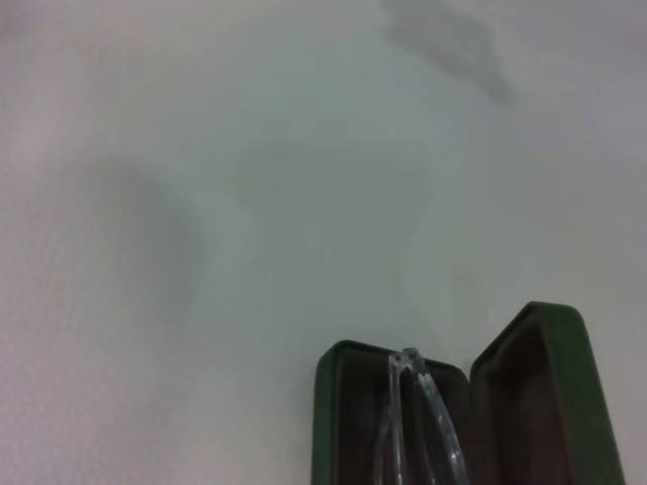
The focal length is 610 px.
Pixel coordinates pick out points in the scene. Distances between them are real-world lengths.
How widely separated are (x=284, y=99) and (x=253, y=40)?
0.125ft

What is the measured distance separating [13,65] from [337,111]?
0.464 feet

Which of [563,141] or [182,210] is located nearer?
[182,210]

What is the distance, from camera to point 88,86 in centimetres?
26.1

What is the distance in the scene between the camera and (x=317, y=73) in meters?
0.309

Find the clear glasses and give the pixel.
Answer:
[416, 389]

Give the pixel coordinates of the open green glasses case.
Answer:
(349, 404)

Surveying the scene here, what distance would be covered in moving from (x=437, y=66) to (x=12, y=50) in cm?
21.0

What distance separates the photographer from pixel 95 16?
0.281m

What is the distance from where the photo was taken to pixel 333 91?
1.002ft

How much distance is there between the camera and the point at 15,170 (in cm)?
23.3

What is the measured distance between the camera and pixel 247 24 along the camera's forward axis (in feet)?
1.013

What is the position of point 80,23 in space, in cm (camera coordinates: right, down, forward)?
(-11.2, -9.8, 27.6)

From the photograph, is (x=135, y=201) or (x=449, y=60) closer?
(x=135, y=201)

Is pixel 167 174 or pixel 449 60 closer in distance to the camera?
pixel 167 174

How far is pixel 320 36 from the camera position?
0.322 metres

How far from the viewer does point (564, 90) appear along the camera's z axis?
0.379 metres

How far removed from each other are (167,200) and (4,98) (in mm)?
76

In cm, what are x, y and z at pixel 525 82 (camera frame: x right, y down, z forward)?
(11.6, -9.6, 36.7)
